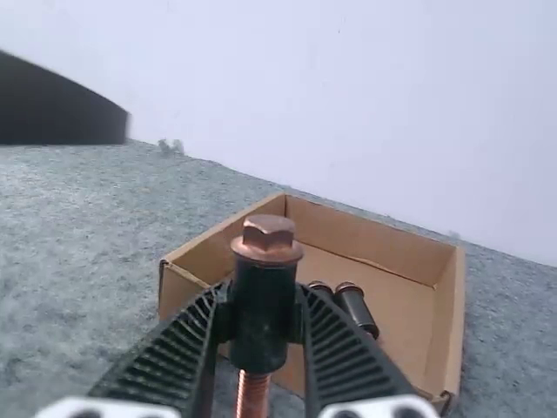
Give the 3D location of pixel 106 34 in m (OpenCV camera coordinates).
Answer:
(-0.293, -0.286, 0.641)

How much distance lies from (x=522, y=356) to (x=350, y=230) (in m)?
0.18

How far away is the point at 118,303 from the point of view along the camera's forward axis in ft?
0.93

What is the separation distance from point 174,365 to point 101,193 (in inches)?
16.26

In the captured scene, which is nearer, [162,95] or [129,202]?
[129,202]

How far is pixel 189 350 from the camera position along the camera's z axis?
9.4cm

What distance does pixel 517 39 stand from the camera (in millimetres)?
434

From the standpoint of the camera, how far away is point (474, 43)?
452 mm

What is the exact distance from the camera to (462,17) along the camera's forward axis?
44.6 cm

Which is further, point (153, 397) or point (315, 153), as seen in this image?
point (315, 153)

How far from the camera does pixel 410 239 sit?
0.38 metres

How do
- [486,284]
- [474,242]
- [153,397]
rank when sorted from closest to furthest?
1. [153,397]
2. [486,284]
3. [474,242]

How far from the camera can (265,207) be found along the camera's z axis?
14.71 inches

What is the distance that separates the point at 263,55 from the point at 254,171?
0.17 metres

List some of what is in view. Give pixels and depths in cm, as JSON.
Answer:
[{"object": "held sleeve", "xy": [259, 332], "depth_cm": 11.8}]

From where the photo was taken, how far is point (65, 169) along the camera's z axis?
19.87 inches

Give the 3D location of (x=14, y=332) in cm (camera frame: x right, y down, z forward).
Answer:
(-16.9, 7.6, 24.3)

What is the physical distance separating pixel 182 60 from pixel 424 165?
39.4 cm
